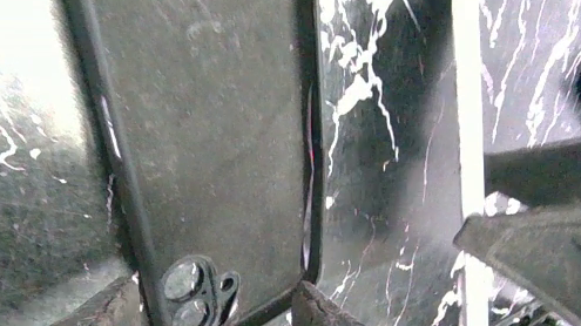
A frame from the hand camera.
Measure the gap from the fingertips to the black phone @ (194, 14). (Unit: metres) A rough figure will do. 0.08
